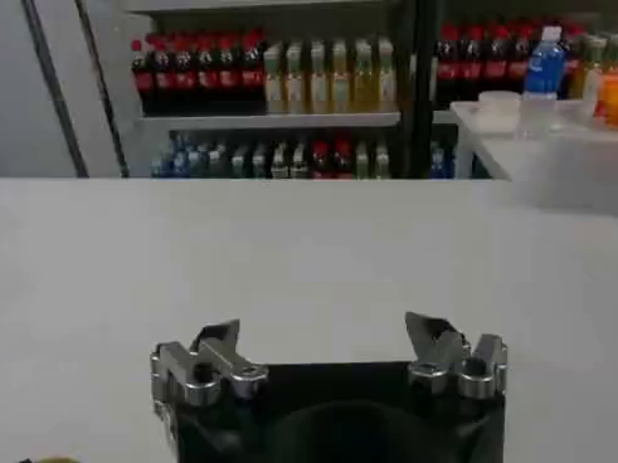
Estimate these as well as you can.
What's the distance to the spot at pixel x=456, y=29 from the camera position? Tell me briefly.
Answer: Maybe 124.1 cm.
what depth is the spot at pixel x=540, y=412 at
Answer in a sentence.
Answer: Its depth is about 29.1 cm.
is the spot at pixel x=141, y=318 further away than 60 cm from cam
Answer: No.
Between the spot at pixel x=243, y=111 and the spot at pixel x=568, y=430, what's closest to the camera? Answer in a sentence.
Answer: The spot at pixel x=568, y=430 is closer.
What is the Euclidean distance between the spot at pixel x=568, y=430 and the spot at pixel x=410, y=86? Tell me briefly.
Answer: About 107.3 cm.
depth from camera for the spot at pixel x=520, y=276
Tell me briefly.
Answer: Approximately 43.5 cm.
